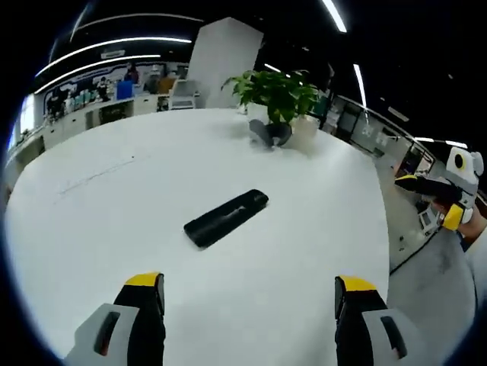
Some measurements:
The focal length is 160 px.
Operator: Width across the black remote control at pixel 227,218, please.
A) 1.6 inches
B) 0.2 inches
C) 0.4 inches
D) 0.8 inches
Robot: A) 1.6 inches
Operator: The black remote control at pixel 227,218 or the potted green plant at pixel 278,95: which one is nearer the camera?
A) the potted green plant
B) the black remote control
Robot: B) the black remote control
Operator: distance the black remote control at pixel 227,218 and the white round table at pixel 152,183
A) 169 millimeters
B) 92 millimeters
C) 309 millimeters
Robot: A) 169 millimeters
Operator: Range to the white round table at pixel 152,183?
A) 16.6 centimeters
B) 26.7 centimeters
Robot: B) 26.7 centimeters
